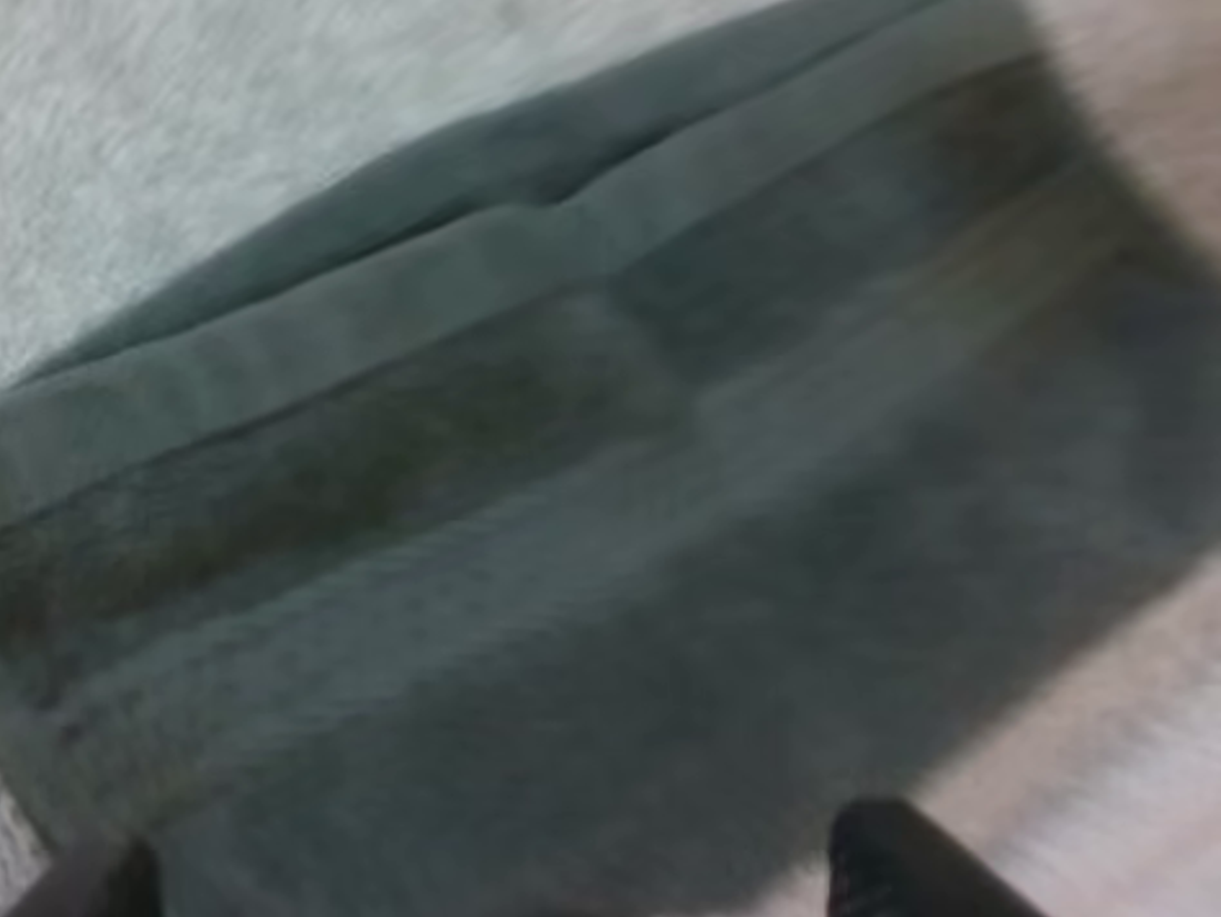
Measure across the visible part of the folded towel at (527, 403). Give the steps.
True span ~ 13.0 cm
Opposite edges: (381, 159), (800, 857)
Span in pixels = sqrt((800 - 381)**2 + (857 - 159)**2) = 814 px
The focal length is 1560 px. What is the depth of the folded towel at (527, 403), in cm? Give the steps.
Depth = focal length * true span / span in pixels = 1560 * 13.0 / 814 = 24.9 cm
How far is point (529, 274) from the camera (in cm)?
27.2
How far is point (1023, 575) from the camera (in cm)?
30.2
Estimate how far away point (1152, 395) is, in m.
0.329
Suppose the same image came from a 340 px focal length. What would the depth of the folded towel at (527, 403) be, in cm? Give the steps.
Depth = focal length * true span / span in pixels = 340 * 13.0 / 814 = 5.4 cm
